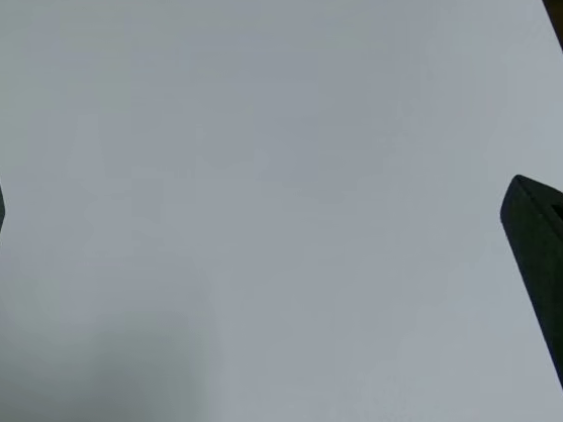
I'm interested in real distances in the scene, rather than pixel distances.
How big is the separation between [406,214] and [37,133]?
219 millimetres

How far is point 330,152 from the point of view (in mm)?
402

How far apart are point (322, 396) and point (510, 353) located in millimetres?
108

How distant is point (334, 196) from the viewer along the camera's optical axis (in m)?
0.388

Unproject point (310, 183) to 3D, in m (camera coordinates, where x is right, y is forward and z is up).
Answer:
(0.016, 0.389, 0.016)

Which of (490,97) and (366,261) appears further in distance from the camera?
(490,97)

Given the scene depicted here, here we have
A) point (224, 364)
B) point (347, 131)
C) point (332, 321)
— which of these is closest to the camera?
point (224, 364)

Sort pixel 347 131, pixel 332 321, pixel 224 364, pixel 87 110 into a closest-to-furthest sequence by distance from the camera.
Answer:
pixel 224 364
pixel 332 321
pixel 87 110
pixel 347 131

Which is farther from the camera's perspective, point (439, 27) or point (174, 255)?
point (439, 27)

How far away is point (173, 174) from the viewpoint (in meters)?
0.372

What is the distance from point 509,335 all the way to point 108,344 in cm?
21.5

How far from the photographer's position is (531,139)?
441 millimetres

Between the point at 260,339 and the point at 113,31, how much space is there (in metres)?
0.217

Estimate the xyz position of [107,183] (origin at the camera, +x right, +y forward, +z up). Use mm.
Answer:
(-98, 360, 16)

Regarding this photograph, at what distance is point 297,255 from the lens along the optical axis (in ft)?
1.199

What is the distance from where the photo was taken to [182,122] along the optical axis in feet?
1.278

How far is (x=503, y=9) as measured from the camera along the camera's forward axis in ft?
1.617

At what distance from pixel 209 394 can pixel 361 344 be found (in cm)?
8.5

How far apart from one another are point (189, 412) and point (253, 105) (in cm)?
18.9

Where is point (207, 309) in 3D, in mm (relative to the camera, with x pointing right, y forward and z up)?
(-39, 339, -52)

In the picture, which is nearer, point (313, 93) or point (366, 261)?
point (366, 261)

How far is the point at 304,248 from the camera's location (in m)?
0.368

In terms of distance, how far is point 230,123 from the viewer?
0.396 meters
